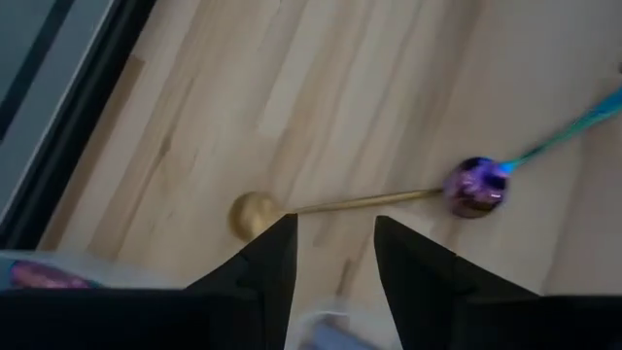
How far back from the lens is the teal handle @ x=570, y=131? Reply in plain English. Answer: The teal handle @ x=570, y=131 appears at a camera distance of 251 mm.
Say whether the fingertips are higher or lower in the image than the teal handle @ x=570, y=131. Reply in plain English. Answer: The fingertips are lower in the image.
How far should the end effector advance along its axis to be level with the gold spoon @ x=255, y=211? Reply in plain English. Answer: The forward distance from the fingertips along the approach axis to the gold spoon @ x=255, y=211 is 119 mm.
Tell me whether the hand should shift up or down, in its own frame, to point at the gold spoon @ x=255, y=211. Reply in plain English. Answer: To aim directly at the gold spoon @ x=255, y=211, the end effector must shift, in its own frame, down.
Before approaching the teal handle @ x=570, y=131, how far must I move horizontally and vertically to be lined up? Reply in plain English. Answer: You point straight at the teal handle @ x=570, y=131 after moving 197 mm to the right and 5 mm up.
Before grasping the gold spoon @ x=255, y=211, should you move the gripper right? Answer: No.
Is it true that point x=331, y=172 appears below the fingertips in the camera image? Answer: No.
